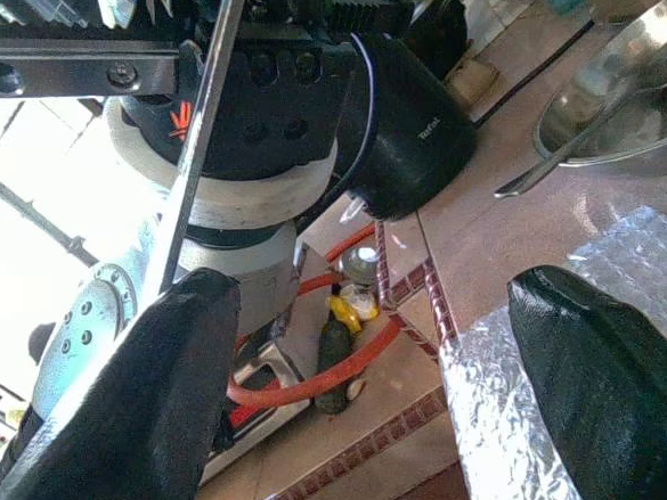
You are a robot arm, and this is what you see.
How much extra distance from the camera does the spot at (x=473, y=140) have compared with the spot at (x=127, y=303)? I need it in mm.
285
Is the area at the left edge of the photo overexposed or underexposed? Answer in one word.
Overexposed
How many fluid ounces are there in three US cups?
There are 24 US fluid ounces in three US cups.
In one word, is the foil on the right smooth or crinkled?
Crinkled
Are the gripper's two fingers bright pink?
No, they are dark.
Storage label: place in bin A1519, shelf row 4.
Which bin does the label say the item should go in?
The label says it should go in bin A1519.
